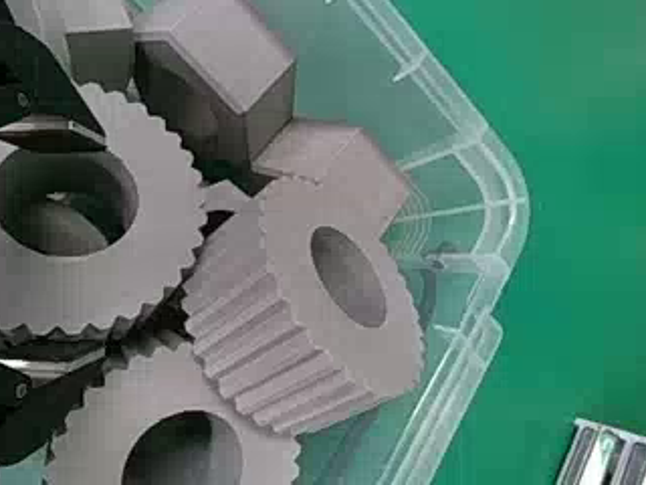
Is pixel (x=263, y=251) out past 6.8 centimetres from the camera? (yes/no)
yes
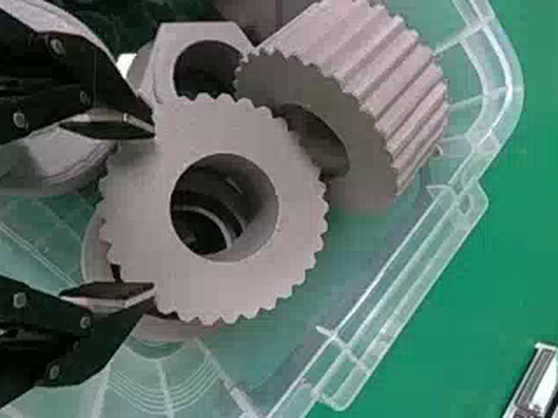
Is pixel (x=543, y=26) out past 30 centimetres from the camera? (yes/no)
yes
